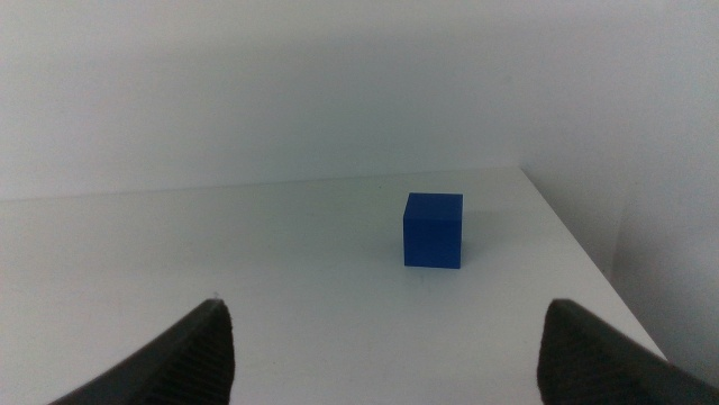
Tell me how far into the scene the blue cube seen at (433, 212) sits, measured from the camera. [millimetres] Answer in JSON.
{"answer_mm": 448}
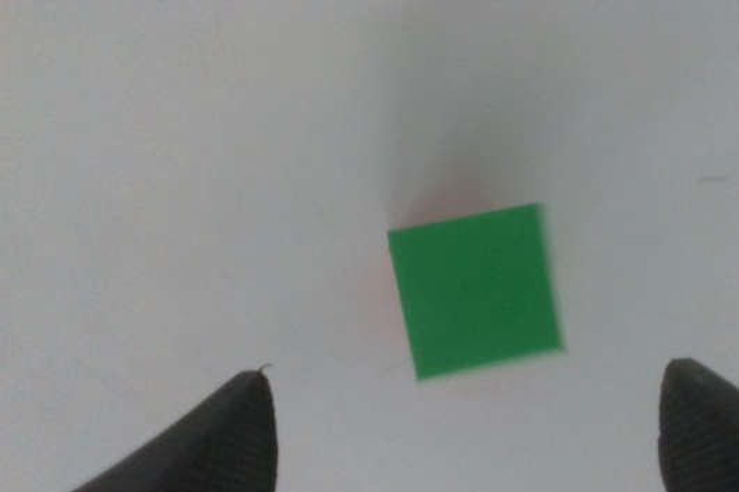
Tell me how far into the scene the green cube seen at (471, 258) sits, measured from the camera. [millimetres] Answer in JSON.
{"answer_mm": 198}
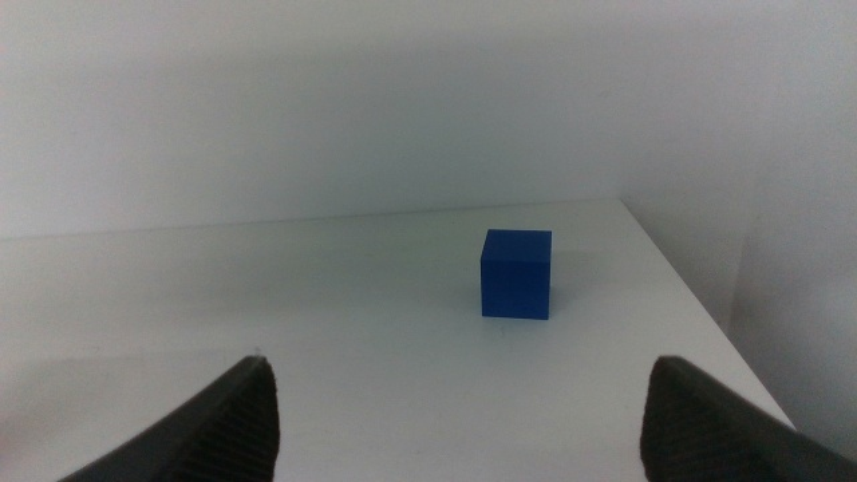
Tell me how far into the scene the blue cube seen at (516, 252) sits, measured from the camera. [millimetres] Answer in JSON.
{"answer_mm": 448}
